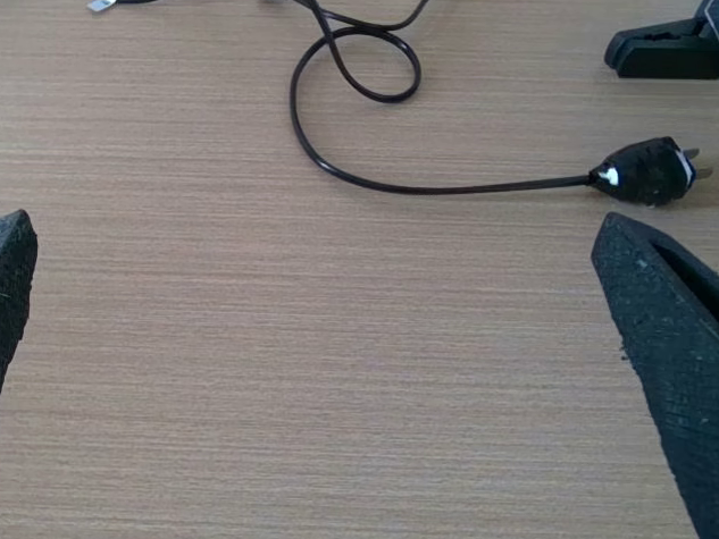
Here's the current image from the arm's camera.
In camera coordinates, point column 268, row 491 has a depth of 26.5 cm.
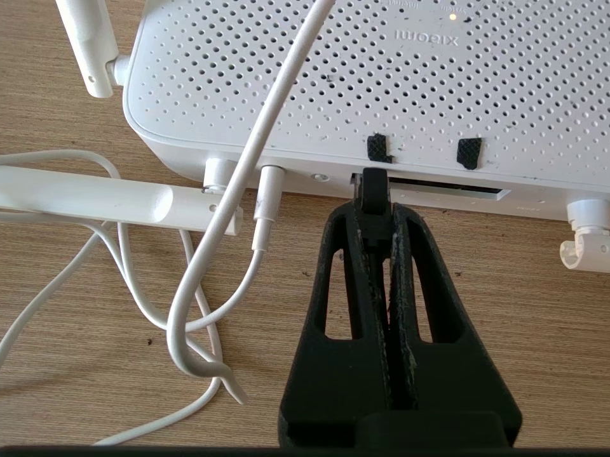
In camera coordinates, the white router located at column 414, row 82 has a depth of 13.5 cm.
